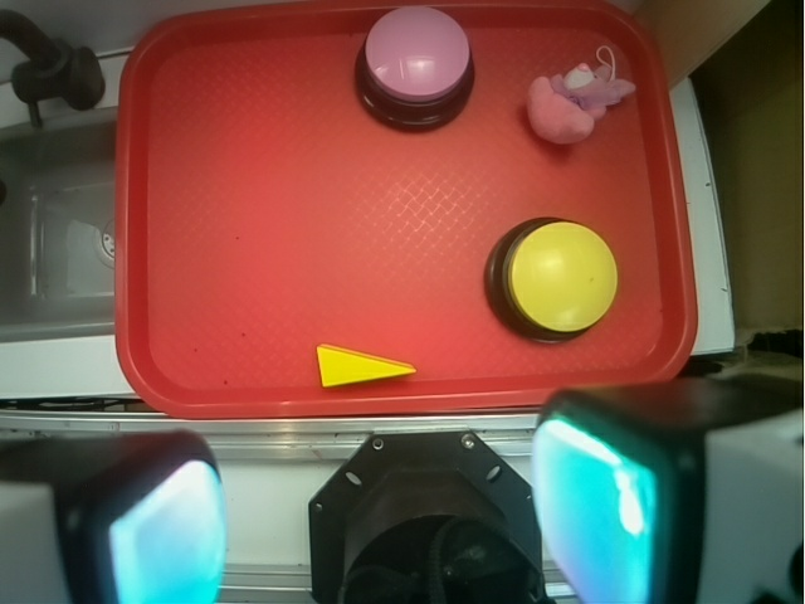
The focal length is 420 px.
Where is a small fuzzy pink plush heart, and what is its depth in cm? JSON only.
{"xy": [562, 112], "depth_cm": 28.1}
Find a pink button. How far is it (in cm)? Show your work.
Pixel: (415, 64)
Edge pixels: (365, 54), (469, 54)
Size in the image = 469 - 365 = 104 px
Actual size: about 7.4 cm
Distance from the camera = focal length * actual size / size in the image = 420 * 7.4 / 104 = 29.9 cm
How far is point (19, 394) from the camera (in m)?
0.31
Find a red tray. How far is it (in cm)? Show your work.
Pixel: (253, 252)
Edge pixels: (117, 213), (684, 199)
Size in the image = sqrt((684 - 117)^2 + (213 - 199)^2) = 567 px
Actual size: about 42.4 cm
Distance from the camera = focal length * actual size / size in the image = 420 * 42.4 / 567 = 31.4 cm
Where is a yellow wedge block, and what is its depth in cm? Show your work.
Pixel: (359, 365)
Edge pixels: (318, 366), (411, 366)
Size in the image = 411 - 318 = 93 px
Actual size: about 6.5 cm
Distance from the camera = focal length * actual size / size in the image = 420 * 6.5 / 93 = 29.4 cm
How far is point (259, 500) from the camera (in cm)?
30.2
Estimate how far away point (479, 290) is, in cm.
30.5
